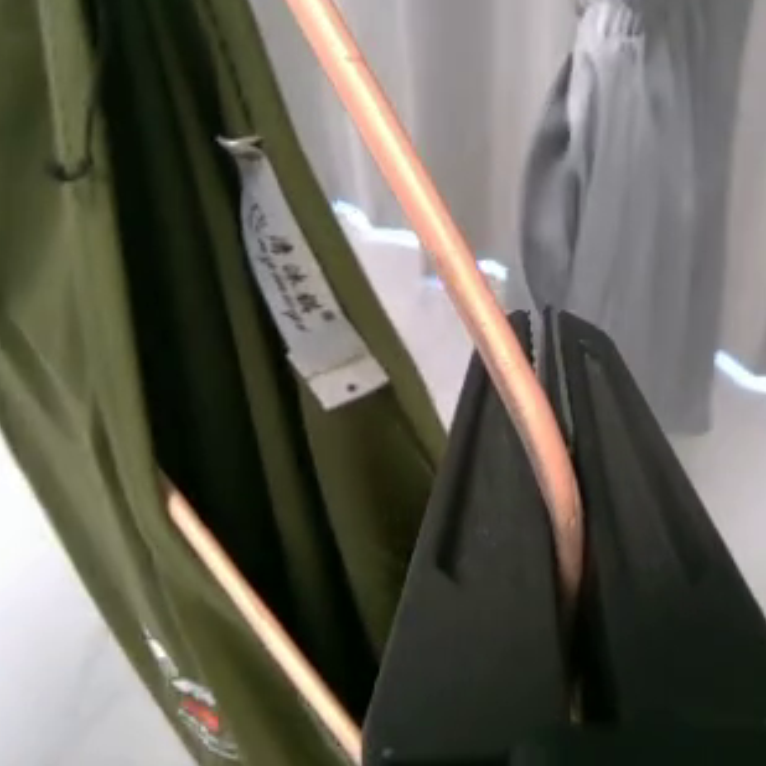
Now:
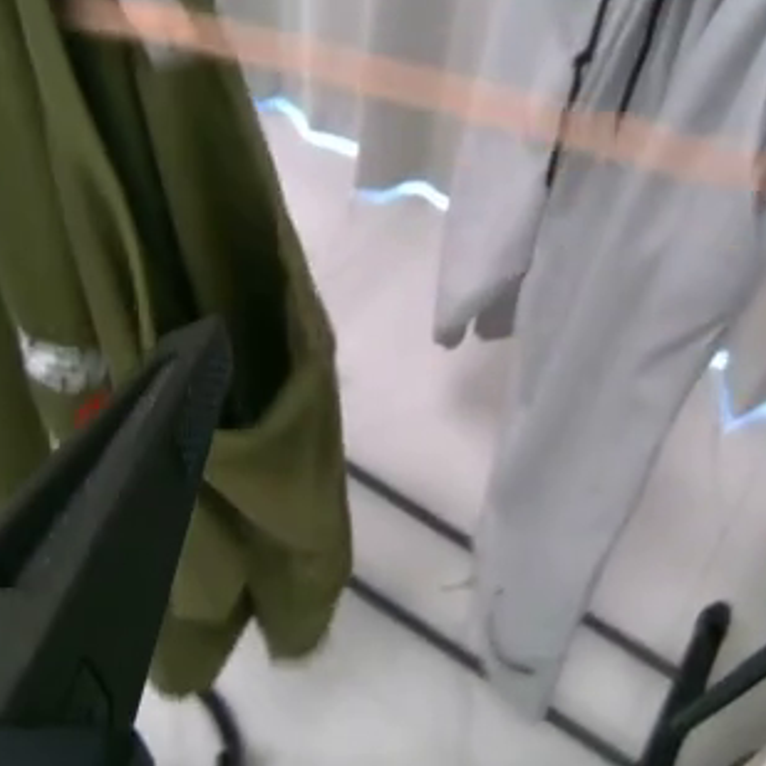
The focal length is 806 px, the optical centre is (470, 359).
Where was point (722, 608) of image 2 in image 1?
out of view
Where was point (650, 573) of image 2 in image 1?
out of view
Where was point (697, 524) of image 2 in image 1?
out of view
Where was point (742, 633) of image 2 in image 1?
out of view
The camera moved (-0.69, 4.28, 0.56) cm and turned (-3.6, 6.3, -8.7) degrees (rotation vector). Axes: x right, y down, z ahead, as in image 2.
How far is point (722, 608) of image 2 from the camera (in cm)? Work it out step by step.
In image 1: out of view, so can't triangulate
Estimated depth ≈ 115.2 cm
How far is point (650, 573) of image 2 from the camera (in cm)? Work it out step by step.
In image 1: out of view, so can't triangulate
Estimated depth ≈ 120.4 cm
